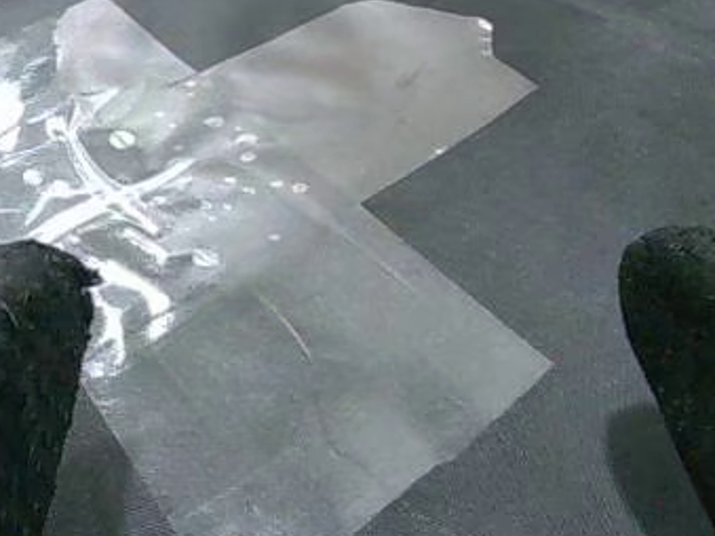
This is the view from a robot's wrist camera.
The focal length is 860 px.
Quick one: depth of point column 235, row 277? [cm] 13.7 centimetres
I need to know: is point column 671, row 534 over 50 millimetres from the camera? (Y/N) Y
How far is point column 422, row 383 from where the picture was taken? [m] 0.122 metres
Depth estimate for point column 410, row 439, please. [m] 0.116 metres
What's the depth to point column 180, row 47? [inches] 7.3 inches
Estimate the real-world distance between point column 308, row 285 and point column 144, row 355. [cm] 2.7 centimetres
